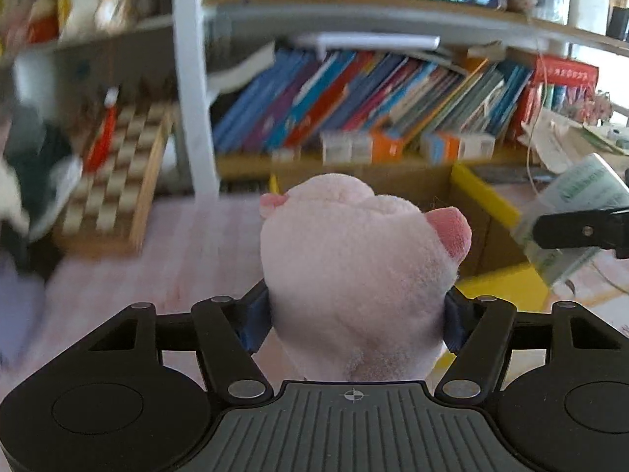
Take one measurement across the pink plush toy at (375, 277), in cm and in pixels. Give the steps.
Actual span ≈ 6.5 cm
Opposite edges: (265, 277), (456, 277)
Apparent span = 456 − 265 = 191 px
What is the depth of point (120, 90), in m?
0.69
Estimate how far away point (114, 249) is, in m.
0.42
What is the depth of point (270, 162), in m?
0.64
